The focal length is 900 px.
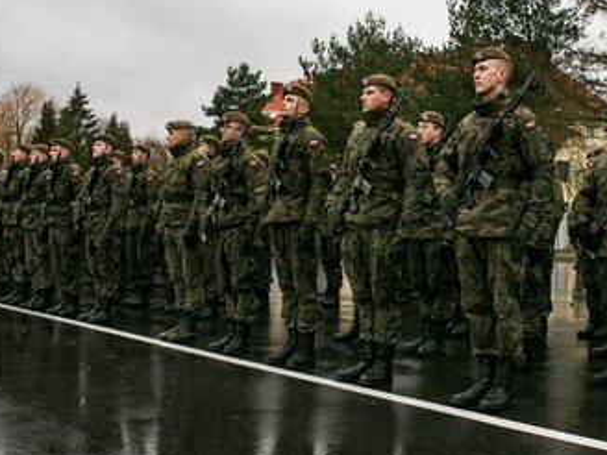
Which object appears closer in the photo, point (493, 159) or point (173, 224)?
point (493, 159)

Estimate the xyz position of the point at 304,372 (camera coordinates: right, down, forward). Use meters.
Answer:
(0.01, 1.20, 7.38)

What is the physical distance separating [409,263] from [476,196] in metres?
3.92

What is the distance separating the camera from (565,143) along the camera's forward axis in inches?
1241

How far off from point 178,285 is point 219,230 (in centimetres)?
117

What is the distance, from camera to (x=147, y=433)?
5282mm

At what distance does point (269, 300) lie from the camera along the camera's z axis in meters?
14.1

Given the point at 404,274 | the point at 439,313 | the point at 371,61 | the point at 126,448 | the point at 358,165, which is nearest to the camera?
the point at 126,448

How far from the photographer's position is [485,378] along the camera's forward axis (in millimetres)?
6128

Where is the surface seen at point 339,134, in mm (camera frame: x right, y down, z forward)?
(1548, -3949, 38294)

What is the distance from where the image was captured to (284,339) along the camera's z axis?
9543 mm

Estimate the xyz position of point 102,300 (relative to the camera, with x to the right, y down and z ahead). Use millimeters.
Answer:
(-2467, 907, 11199)

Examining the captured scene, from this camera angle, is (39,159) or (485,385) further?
(39,159)

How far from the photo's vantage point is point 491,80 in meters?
6.17

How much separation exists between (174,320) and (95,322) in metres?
1.01

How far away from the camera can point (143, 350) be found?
28.4 ft

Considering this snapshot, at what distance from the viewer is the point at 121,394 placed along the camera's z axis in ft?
21.2

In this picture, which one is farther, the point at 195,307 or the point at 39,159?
the point at 39,159

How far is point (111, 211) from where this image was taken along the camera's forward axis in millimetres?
11312

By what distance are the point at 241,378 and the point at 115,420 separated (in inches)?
62.8

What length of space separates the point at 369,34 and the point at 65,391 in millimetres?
36932

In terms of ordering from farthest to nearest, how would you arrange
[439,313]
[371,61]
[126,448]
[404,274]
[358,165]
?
1. [371,61]
2. [404,274]
3. [439,313]
4. [358,165]
5. [126,448]

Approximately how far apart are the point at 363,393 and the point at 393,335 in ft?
2.13
